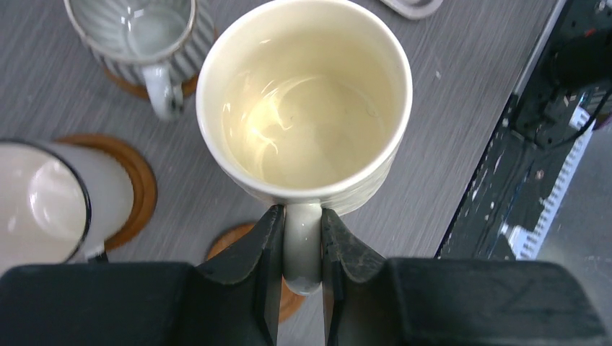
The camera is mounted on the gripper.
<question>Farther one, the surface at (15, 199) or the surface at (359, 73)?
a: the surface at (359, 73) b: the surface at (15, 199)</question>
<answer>b</answer>
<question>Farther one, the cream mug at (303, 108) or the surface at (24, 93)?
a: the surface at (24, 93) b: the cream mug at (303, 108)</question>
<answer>a</answer>
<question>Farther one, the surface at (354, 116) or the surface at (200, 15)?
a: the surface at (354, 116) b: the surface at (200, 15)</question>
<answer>b</answer>
